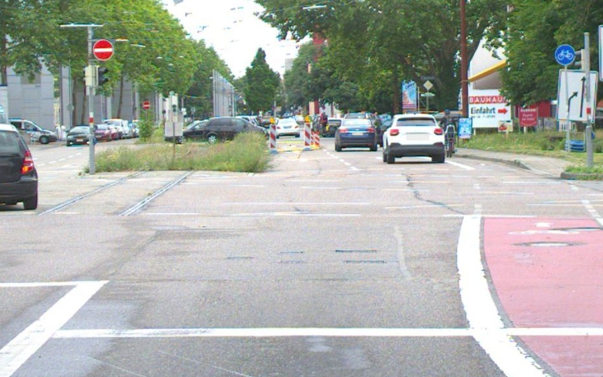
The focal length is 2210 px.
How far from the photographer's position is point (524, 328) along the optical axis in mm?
16222

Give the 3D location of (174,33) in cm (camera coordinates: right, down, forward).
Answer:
(-371, -449, 6418)

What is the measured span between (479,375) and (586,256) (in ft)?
35.9

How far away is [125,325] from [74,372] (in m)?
3.08

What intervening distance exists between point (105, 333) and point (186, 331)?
0.60m

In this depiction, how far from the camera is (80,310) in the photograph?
1776 cm

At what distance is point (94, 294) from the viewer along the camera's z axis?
757 inches

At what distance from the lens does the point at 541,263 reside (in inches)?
906

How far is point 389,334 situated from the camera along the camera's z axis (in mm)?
15737

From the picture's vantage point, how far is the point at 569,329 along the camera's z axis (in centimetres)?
1600

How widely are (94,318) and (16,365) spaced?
306 cm

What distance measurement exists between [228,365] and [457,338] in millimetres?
2157

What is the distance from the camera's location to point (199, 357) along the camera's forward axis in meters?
14.3

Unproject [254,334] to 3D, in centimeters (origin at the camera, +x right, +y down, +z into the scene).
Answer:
(-34, 103, 1581)

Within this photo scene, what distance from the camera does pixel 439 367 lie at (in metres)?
13.8

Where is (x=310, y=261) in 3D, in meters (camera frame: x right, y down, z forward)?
(0.10, 0.79, 24.05)

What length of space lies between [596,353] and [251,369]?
2402 millimetres

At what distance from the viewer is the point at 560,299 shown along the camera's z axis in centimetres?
1847
